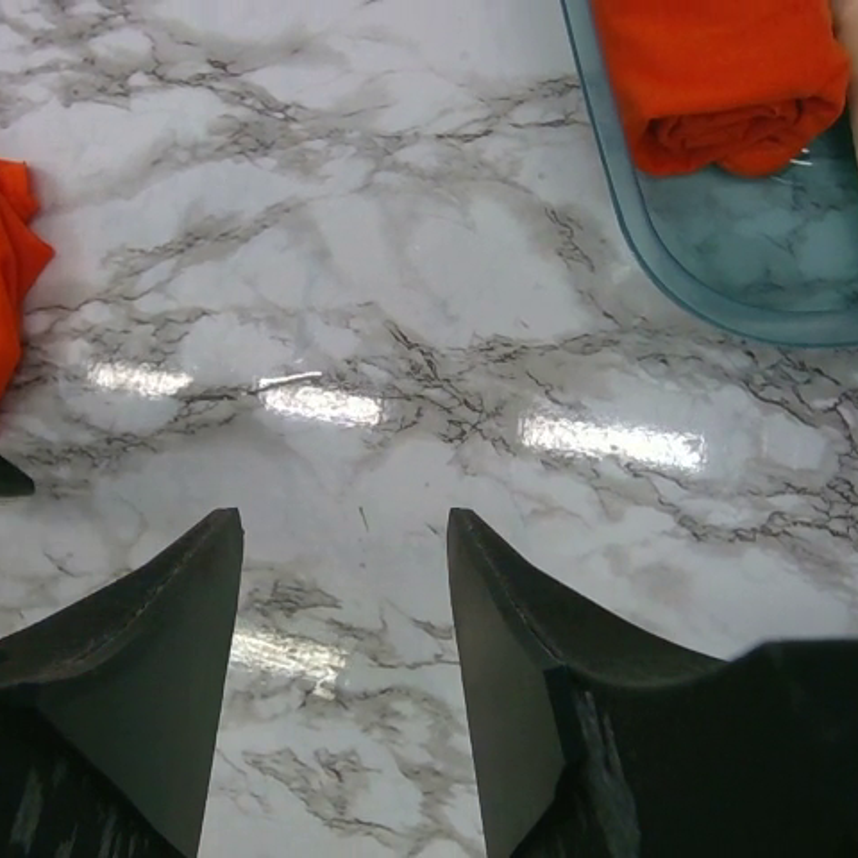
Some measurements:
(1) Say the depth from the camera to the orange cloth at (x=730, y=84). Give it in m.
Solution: 0.296 meters
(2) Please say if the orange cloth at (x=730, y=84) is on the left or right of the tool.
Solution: right
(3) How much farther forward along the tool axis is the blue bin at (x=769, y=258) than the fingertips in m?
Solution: 0.206 meters
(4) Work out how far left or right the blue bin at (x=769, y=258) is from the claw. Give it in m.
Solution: 0.205 meters right
